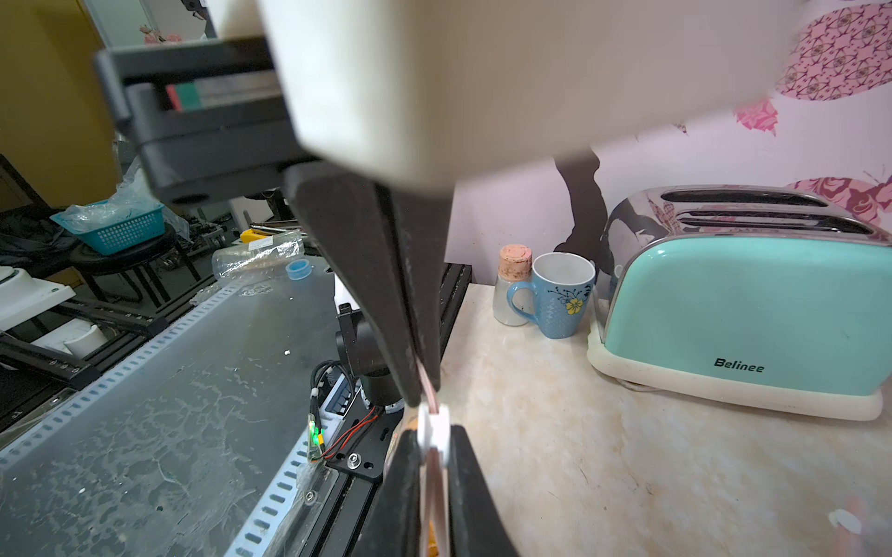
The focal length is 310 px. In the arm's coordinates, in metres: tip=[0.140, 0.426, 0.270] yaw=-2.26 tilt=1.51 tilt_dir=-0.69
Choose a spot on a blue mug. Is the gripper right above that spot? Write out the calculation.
Blue mug: at (562, 283)
Spot straight below the gripper: (437, 446)
Gap right in the image ≈ 0.173 m
Gap up in the image ≈ 0.321 m
Image right, in the arm's axes = (cos(yaw), sin(yaw)) = (cos(-2.26), sin(-2.26)) = (-0.636, -0.772)
Image up, in the arm's axes = (-sin(yaw), cos(yaw)) = (0.772, -0.636)
Move = gap right * image right + gap up * image up = 0.173 * (-0.636, -0.772) + 0.321 * (0.772, -0.636) = (0.138, -0.338) m
New position = tip + move = (0.140, 0.426) + (0.138, -0.338) = (0.278, 0.088) m
Length of the move = sqrt(0.138^2 + (-0.338)^2) = 0.365 m
Lined up (within 0.02 m)? 0.365 >= 0.02, so no
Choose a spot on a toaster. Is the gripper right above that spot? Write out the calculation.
Toaster: at (741, 296)
Spot straight below the gripper: (437, 446)
Gap right in the image ≈ 0.296 m
Gap up in the image ≈ 0.199 m
Image right, in the arm's axes = (cos(yaw), sin(yaw)) = (cos(-2.26), sin(-2.26)) = (-0.636, -0.772)
Image up, in the arm's axes = (-sin(yaw), cos(yaw)) = (0.772, -0.636)
Move = gap right * image right + gap up * image up = 0.296 * (-0.636, -0.772) + 0.199 * (0.772, -0.636) = (-0.035, -0.355) m
New position = tip + move = (0.140, 0.426) + (-0.035, -0.355) = (0.105, 0.071) m
Length of the move = sqrt((-0.035)^2 + (-0.355)^2) = 0.357 m
Lined up (within 0.02 m)? 0.357 >= 0.02, so no
